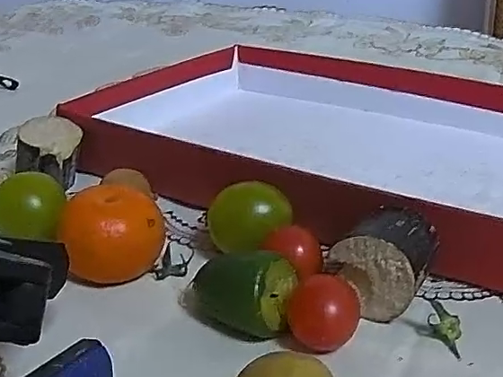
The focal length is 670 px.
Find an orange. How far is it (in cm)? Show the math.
Location: (110, 229)
Edge pixels: (111, 185), (111, 284)
Apparent size = 284 - 185 = 99 px
Real size: about 4.0 cm
Depth = focal length * real size / apparent size = 670 * 4.0 / 99 = 27.1 cm
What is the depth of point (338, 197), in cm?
27.7
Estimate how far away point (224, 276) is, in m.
0.233
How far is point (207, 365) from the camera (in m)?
0.218
